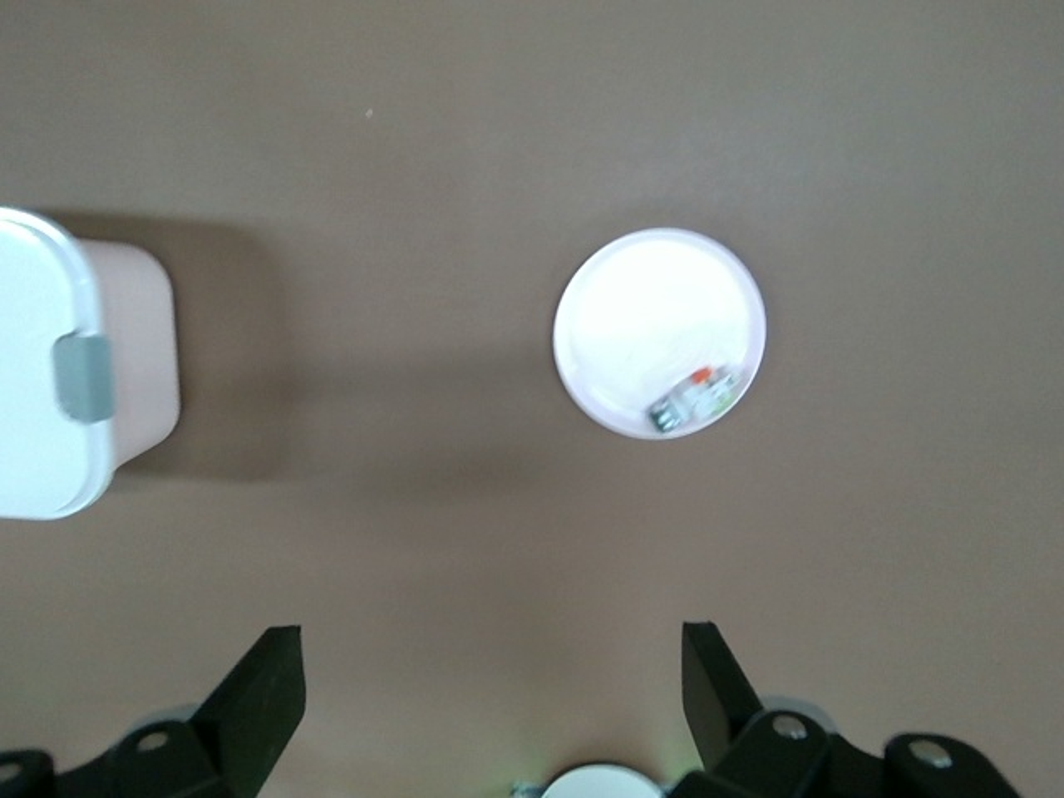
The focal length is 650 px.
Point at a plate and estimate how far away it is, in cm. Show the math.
Position in the image: (640, 306)
Endpoints: (552, 334), (765, 334)
Span in pixels = 765 - 552 = 213 px
Actual span ~ 18.8 cm
Distance = focal length * actual span / span in pixels = 650 * 18.8 / 213 = 57.4 cm
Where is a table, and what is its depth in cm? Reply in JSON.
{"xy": [491, 664], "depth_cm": 67.5}
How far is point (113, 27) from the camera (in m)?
0.566
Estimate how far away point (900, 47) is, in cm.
52.0
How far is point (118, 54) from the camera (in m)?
0.571
